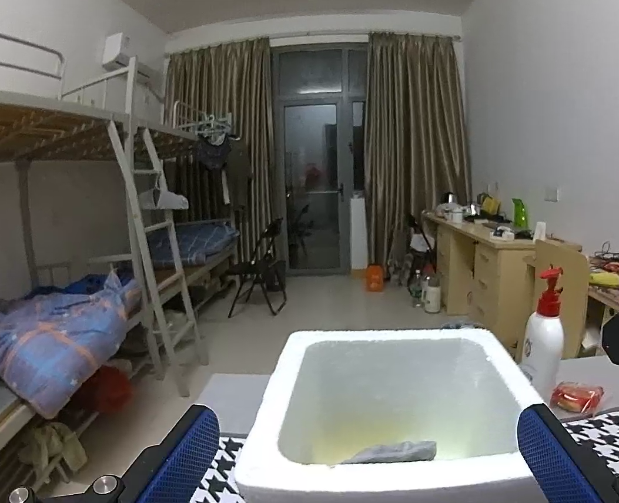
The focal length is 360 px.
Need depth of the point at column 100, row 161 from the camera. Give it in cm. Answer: approx. 273.3 centimetres
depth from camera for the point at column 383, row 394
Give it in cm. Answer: approx. 28.5 centimetres
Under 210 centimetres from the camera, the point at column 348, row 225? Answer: no
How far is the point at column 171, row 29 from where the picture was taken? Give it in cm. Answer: approx. 352.8 centimetres
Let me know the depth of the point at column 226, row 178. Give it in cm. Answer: approx. 335.2 centimetres
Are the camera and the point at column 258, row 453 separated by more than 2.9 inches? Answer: yes
